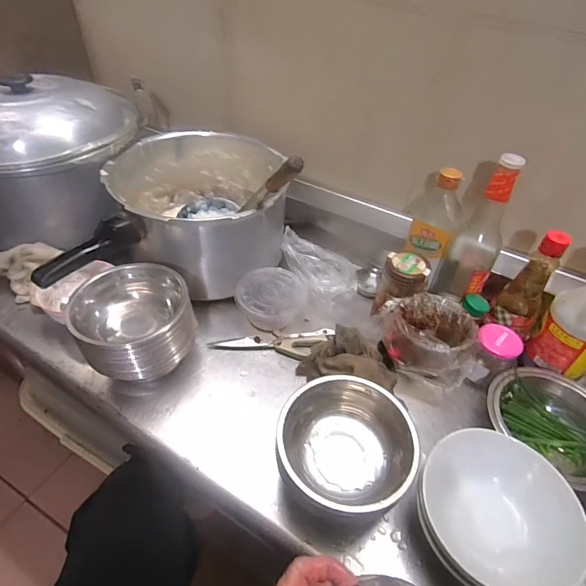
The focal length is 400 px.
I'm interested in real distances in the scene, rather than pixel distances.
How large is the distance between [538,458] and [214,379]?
415 millimetres

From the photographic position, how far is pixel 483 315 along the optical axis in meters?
0.62

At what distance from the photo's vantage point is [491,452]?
0.45m

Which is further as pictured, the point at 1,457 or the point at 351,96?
the point at 1,457

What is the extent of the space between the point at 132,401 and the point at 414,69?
63.6 cm

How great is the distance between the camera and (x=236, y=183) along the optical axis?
82.6cm

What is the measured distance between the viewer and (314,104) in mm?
692

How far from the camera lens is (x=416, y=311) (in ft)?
1.95

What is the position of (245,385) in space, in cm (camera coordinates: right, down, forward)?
(-6.9, 13.3, 57.8)

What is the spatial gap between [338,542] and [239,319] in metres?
0.35

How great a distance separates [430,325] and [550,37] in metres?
0.41

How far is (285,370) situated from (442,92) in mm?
473

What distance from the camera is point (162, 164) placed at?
2.460ft

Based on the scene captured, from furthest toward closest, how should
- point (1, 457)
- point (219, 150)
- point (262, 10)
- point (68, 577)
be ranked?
point (1, 457) → point (219, 150) → point (262, 10) → point (68, 577)

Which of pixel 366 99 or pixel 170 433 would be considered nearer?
pixel 170 433

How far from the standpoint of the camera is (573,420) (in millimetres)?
547

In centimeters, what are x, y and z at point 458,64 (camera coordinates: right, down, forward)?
(23.4, -32.2, 56.4)

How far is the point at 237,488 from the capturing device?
0.48 metres

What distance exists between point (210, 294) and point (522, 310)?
0.48 meters

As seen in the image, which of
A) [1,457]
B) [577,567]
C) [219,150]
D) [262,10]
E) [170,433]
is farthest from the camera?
[1,457]

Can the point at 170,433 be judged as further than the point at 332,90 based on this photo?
No

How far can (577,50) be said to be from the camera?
1.635ft

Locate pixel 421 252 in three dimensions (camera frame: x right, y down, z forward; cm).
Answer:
(20.3, -6.4, 63.1)
